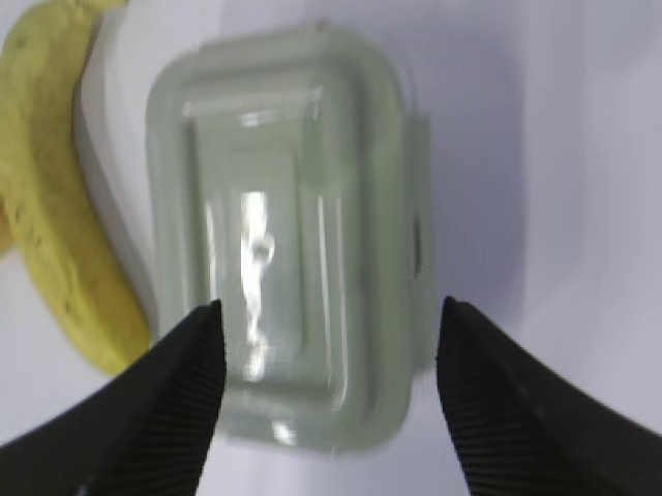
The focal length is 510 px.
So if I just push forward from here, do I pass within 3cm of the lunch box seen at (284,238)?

Yes

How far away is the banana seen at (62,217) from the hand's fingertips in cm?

Approximately 19.2cm

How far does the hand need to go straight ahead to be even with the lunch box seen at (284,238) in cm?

Approximately 6.0cm

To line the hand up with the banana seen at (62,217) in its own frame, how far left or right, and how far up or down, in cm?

13.0cm to the left and 2.7cm down

